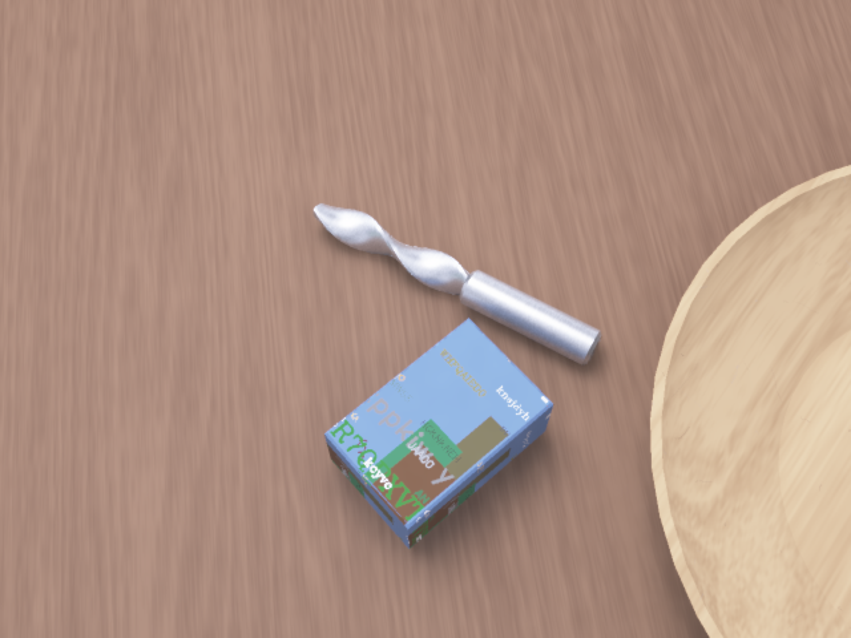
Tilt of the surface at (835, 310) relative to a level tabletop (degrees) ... 24 deg
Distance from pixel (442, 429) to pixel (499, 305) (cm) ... 5 centimetres
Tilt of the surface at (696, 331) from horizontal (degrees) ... 39 deg
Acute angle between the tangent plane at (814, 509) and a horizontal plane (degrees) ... 0 deg
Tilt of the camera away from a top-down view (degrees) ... 26 deg
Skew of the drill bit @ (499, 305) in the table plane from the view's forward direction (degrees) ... 60 deg
